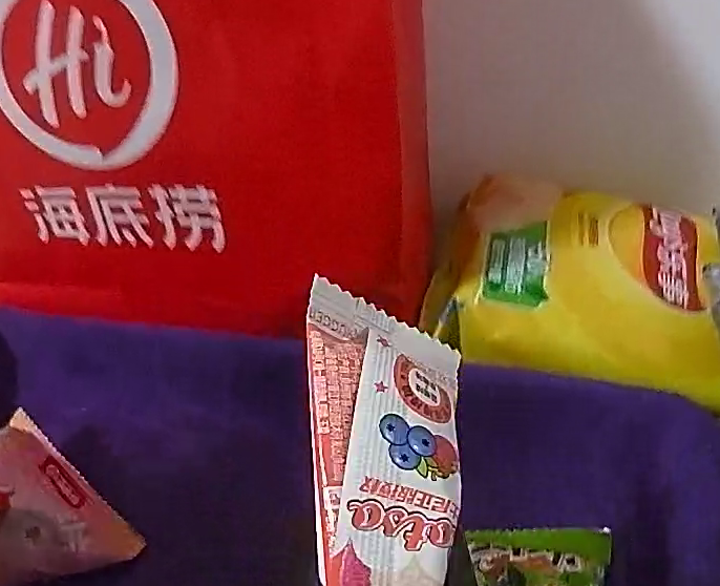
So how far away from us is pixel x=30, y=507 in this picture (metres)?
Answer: 0.195 m
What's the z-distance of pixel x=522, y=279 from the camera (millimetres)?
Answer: 256 mm
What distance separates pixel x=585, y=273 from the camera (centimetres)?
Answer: 25.7 cm
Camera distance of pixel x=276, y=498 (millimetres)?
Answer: 233 mm
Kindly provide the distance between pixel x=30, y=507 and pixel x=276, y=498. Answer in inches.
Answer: 3.6 in
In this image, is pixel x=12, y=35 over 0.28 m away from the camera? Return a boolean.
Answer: false
